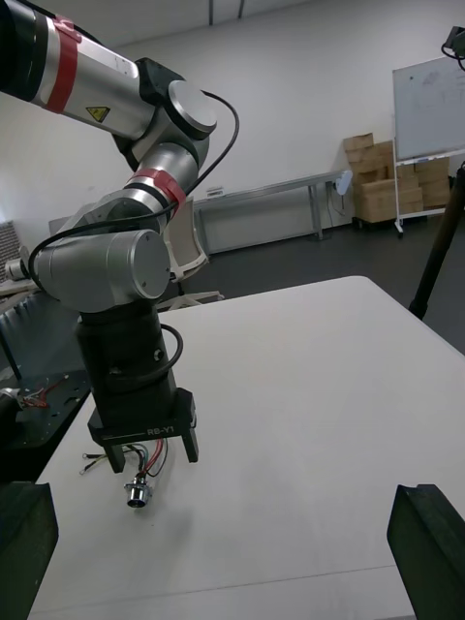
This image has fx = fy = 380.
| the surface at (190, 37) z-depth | 4.59m |
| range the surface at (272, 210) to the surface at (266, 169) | 0.54m |
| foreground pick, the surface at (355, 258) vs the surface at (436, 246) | the surface at (436, 246) |
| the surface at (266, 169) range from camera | 5.01m |
